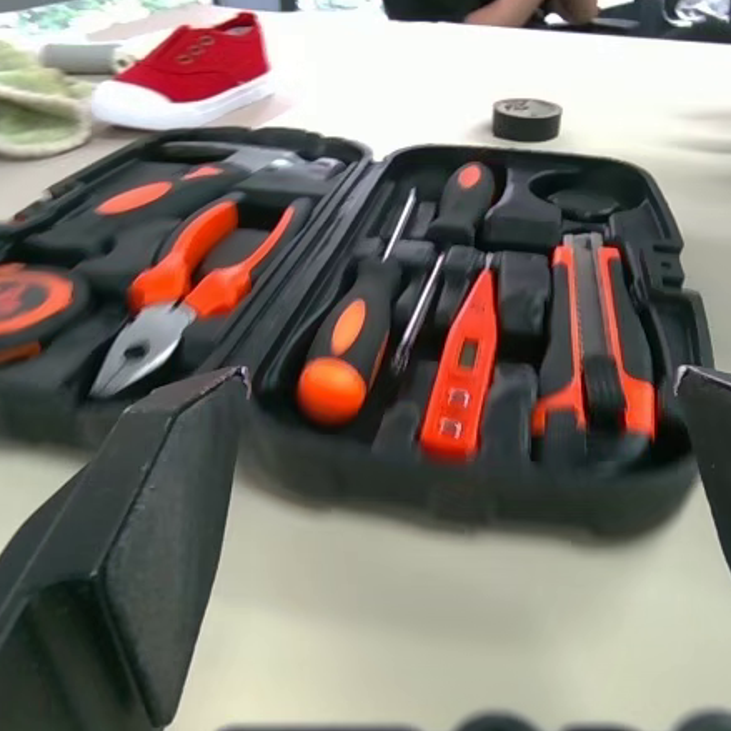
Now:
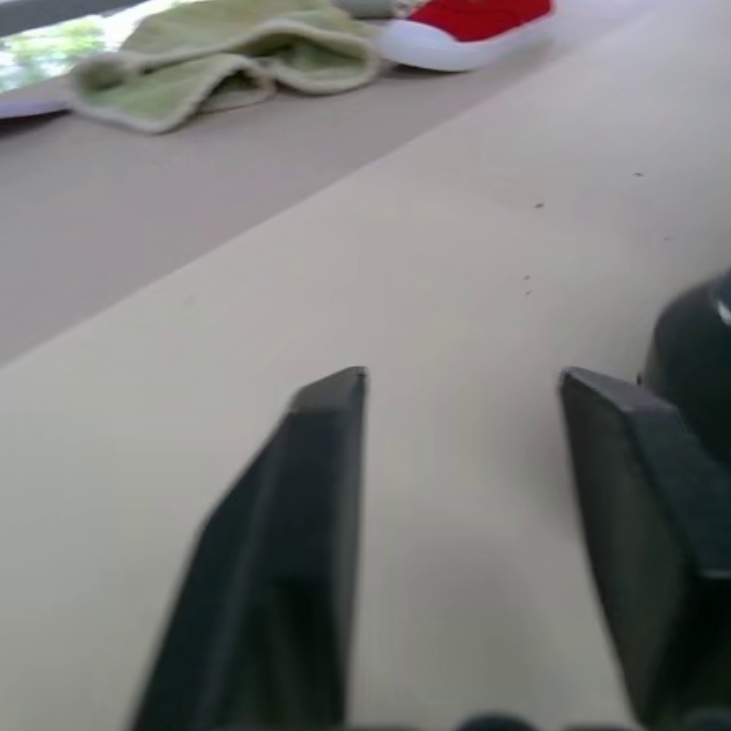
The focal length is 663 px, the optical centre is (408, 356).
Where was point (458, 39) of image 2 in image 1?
[172, 99]
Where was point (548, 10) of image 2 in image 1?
[264, 71]
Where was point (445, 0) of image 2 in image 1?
[154, 62]
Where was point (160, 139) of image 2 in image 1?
out of view
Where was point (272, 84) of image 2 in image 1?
out of view
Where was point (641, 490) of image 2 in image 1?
on the gripper
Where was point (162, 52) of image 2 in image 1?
out of view
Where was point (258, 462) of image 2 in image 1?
on the gripper
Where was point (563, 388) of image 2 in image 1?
on the gripper
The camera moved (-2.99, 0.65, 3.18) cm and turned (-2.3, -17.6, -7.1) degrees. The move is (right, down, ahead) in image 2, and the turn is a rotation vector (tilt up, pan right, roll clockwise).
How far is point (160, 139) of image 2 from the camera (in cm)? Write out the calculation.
Match in image 1: out of view, so can't triangulate
Depth by eye ≈ 38.7 cm
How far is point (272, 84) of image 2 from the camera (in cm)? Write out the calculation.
Match in image 1: out of view, so can't triangulate
Depth by eye ≈ 43.3 cm
